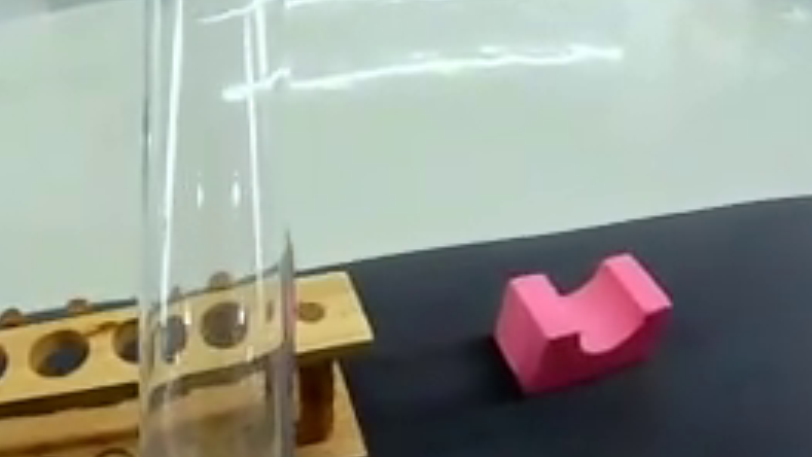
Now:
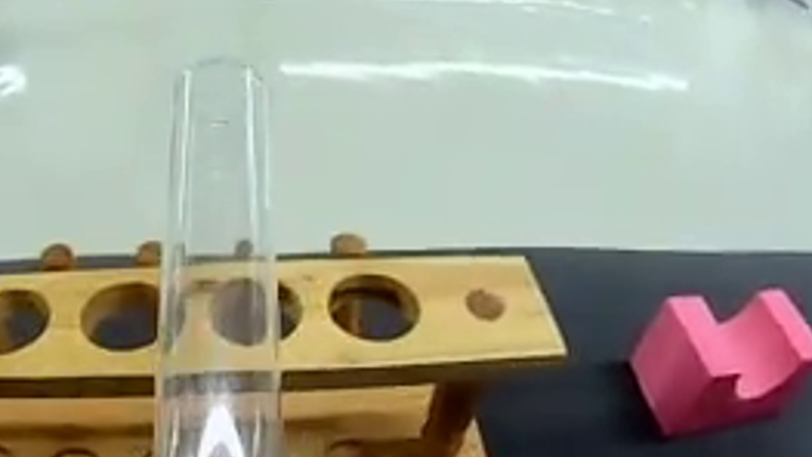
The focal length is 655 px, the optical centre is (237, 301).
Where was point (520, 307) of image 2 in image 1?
[337, 308]
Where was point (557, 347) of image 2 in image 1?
[365, 334]
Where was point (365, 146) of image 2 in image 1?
[307, 162]
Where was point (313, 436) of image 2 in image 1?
[221, 427]
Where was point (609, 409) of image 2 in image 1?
[476, 376]
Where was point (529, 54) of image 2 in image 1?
[457, 48]
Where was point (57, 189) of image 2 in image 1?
[17, 244]
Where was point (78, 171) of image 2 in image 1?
[35, 223]
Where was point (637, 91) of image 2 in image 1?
[567, 68]
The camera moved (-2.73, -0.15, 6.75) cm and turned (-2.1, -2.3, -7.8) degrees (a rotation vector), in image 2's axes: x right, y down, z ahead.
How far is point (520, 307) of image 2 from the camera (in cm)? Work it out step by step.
Match in image 1: (337, 308)
Lens distortion: too large to triangulate
Depth ≈ 15.2 cm
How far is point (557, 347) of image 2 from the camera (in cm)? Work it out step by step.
Match in image 1: (365, 334)
Lens distortion: too large to triangulate
Depth ≈ 14.2 cm
